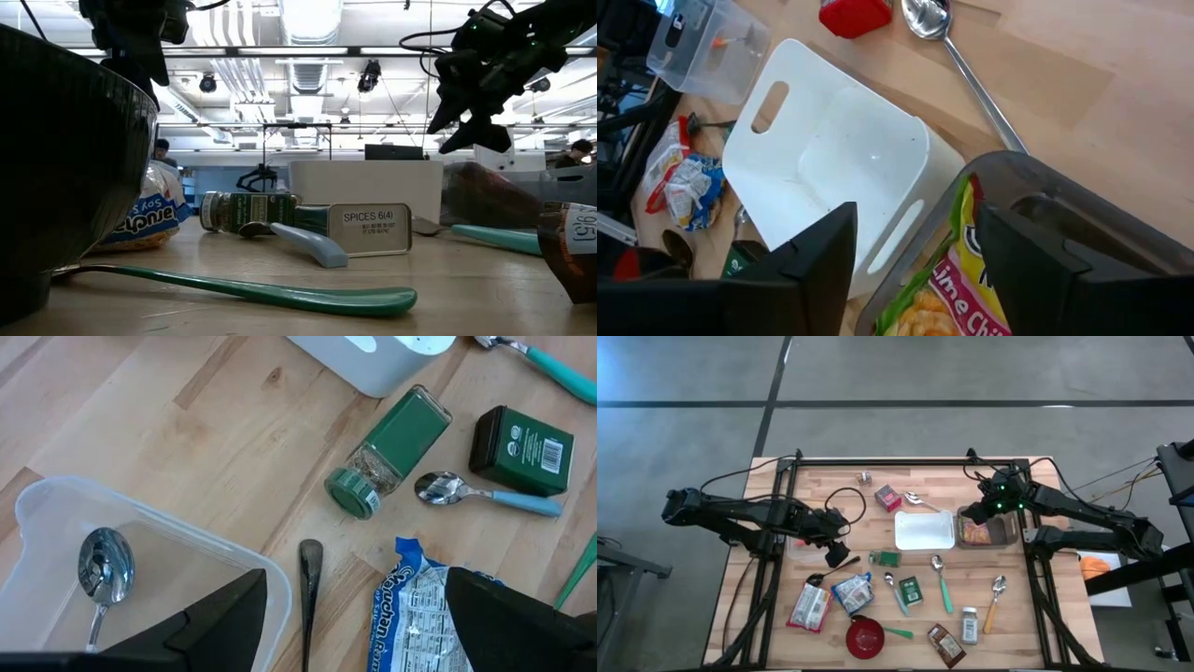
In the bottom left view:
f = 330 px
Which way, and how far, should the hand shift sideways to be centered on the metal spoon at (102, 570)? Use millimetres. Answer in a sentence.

The side offset from the fingertips to the metal spoon at (102, 570) works out to 148 millimetres to the left.

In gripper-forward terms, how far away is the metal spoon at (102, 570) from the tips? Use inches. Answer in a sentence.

The fingertips would draw even with the metal spoon at (102, 570) after a forward move of 3.3 inches.

